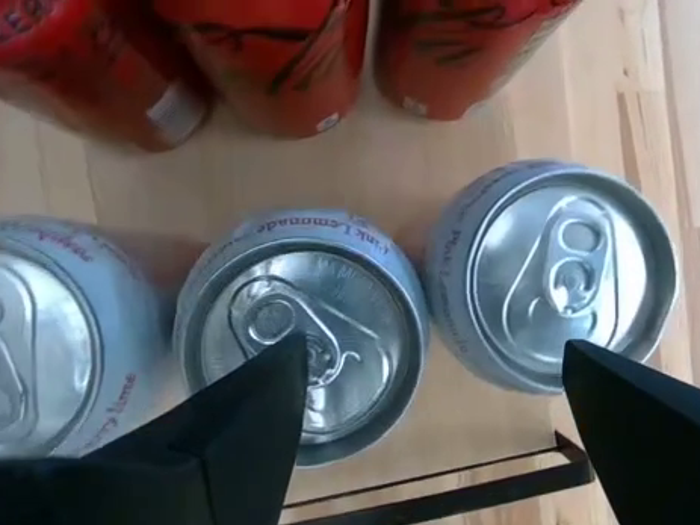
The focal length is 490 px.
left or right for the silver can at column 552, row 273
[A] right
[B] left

[A] right

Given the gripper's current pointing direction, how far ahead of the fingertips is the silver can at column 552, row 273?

1.6 cm

